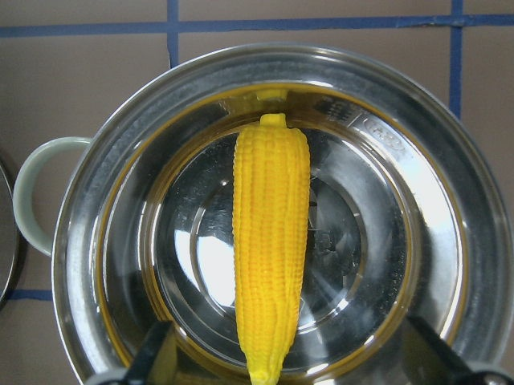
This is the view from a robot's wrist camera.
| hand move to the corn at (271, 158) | 5 mm left; 72 mm up; 73 mm forward |
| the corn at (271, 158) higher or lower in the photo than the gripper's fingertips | higher |
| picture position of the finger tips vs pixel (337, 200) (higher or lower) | lower |
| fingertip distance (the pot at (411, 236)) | 122 mm |
